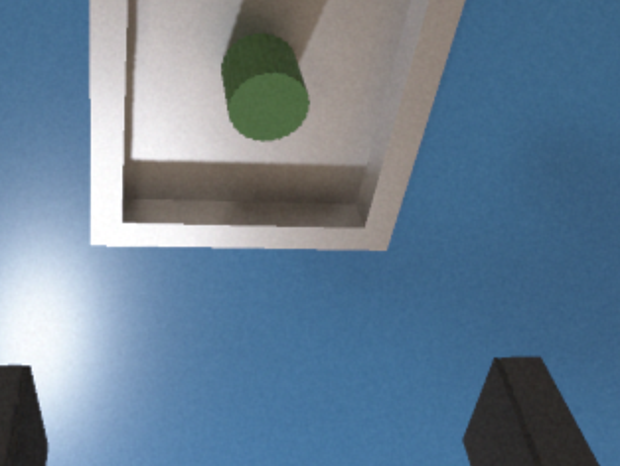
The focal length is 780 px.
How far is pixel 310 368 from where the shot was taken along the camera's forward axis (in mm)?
261

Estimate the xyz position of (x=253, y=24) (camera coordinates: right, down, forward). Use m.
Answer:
(-0.012, -0.046, 0.171)

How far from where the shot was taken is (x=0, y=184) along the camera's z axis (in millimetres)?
191

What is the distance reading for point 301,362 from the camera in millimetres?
259

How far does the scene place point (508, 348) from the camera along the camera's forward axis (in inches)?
10.63

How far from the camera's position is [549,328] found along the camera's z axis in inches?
10.48

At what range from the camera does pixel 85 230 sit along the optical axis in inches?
8.11

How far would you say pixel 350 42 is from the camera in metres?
0.18

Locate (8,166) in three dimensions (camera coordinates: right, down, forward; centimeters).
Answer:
(-7.6, -1.6, 18.8)

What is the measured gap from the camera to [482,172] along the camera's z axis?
217 millimetres

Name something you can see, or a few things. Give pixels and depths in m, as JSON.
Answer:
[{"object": "cap", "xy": [263, 87], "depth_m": 0.162}]
